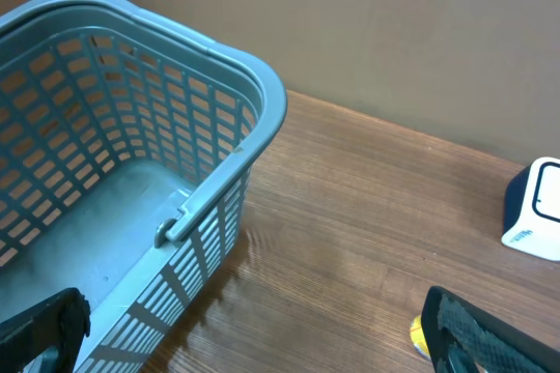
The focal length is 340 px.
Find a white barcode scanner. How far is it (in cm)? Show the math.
Location: (547, 191)
Endpoints: (544, 158), (544, 257)
Span in the image = 257 - 158 = 99 px
Actual span ~ 14.4 cm
Distance = focal length * actual span / span in the image = 340 * 14.4 / 99 = 49.5 cm
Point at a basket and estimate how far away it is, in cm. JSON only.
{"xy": [104, 118], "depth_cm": 45.8}
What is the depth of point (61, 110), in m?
0.404
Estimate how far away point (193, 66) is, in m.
0.331
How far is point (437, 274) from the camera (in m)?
0.481
